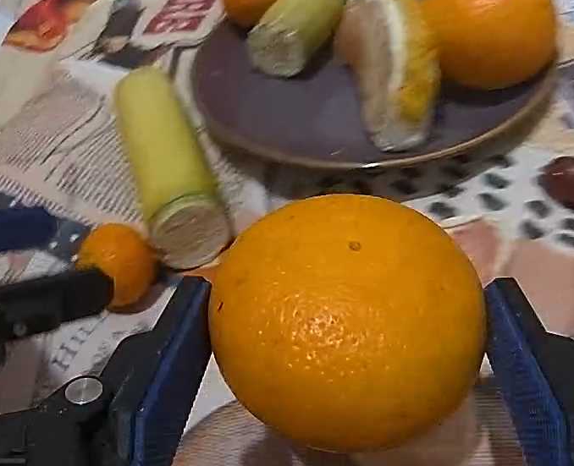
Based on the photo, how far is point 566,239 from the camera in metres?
0.180

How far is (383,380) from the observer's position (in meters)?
0.095

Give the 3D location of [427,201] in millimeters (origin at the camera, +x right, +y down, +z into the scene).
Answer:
(58, -12, 210)

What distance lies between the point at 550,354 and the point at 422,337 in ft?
0.081

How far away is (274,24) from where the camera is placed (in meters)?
0.255

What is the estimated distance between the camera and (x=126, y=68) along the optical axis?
304 millimetres

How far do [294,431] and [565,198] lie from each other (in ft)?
0.488

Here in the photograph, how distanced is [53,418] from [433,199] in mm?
172

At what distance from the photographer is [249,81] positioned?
10.88 inches

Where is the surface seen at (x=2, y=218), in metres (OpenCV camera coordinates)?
(-0.114, -0.002, 0.188)

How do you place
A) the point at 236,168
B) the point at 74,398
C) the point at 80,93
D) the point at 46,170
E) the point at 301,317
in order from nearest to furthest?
the point at 74,398 < the point at 301,317 < the point at 236,168 < the point at 46,170 < the point at 80,93

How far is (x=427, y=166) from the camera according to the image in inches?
8.63

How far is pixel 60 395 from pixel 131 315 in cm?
13.1

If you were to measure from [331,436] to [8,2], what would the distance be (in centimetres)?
105.8

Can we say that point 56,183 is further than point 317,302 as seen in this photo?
Yes

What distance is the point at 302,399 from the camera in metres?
0.098

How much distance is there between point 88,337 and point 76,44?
0.761 ft

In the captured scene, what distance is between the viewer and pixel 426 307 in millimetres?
100

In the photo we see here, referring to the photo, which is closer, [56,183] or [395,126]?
[395,126]

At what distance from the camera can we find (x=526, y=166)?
0.205 metres

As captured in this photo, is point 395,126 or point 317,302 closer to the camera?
point 317,302

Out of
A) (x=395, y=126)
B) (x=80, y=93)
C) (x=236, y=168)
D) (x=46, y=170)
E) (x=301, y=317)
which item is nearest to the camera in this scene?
(x=301, y=317)

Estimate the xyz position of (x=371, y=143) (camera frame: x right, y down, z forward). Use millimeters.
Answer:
(37, -39, 226)
